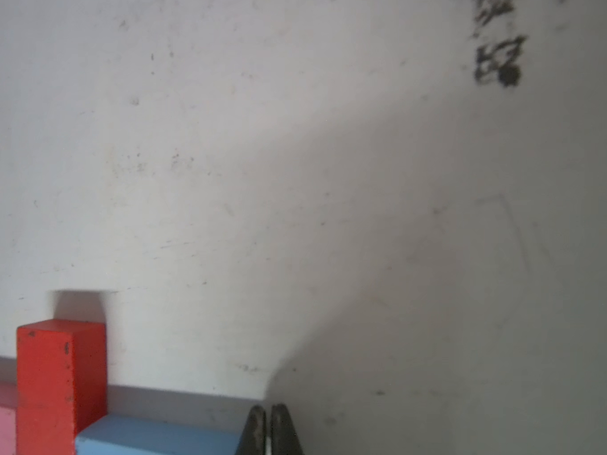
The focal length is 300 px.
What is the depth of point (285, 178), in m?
0.10
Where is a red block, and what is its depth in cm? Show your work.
Location: (60, 347)
Endpoints: (17, 416), (103, 416)
Size in pixels = 103 − 17 = 86 px
Real size ≈ 3.3 cm
Distance from the camera = focal length × real size ÷ size in pixels = 300 × 3.3 ÷ 86 = 11.5 cm
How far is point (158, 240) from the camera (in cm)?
11.0
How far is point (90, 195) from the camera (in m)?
0.12
